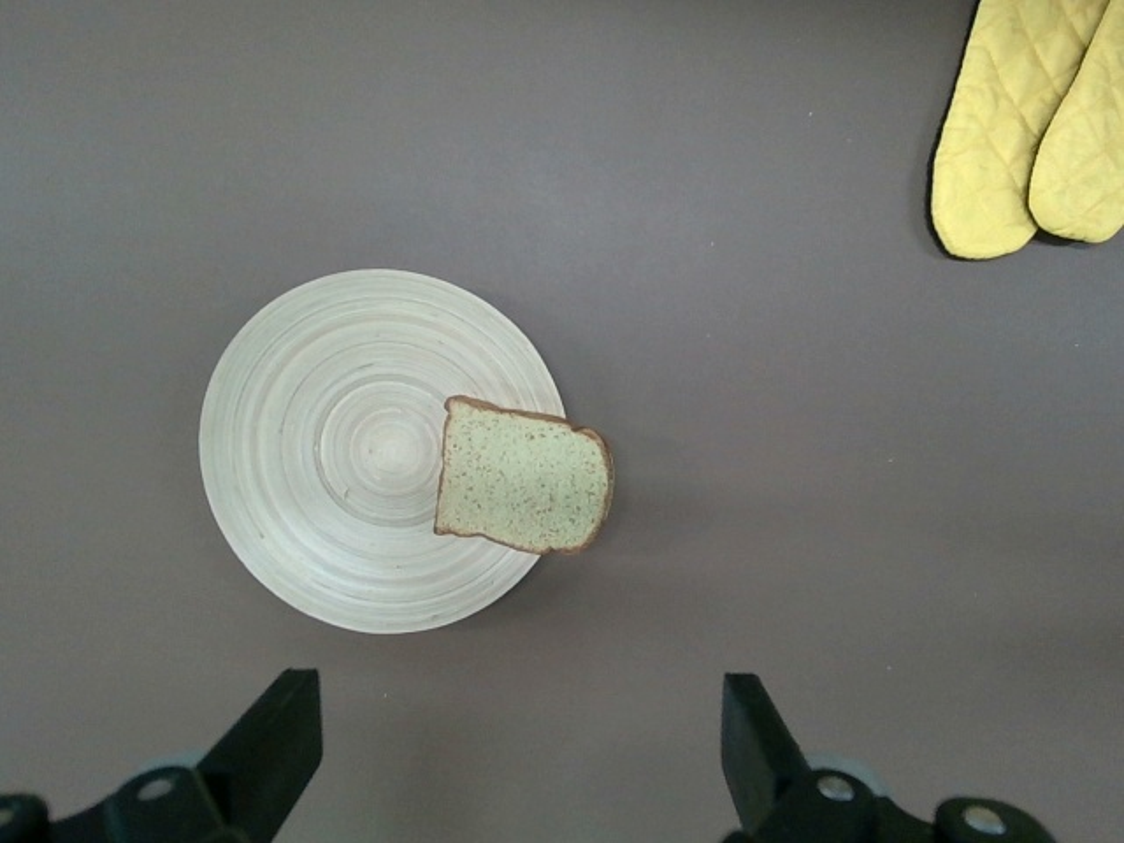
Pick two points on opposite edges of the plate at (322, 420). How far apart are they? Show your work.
Actual size ≈ 30.0 cm
Opposite edges: (343, 626), (408, 273)
Size in the image = √((408 − 343)² + (626 − 273)²) = 359 px
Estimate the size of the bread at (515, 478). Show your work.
Actual size ≈ 14.1 cm
Opposite edges: (443, 463), (610, 498)
Size in the image = √((610 − 443)² + (498 − 463)²) = 171 px
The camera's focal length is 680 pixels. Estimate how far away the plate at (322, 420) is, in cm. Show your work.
Depth = focal length × actual size / size in the image = 680 × 30.0 / 359 = 56.8 cm
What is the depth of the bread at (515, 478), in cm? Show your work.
Depth = focal length × actual size / size in the image = 680 × 14.1 / 171 = 56.1 cm
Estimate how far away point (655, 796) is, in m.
0.63
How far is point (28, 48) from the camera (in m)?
0.54
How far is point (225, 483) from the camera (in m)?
0.56
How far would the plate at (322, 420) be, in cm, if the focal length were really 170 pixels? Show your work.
Depth = focal length × actual size / size in the image = 170 × 30.0 / 359 = 14.2 cm
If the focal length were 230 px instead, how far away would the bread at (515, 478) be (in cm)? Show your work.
Depth = focal length × actual size / size in the image = 230 × 14.1 / 171 = 19.0 cm
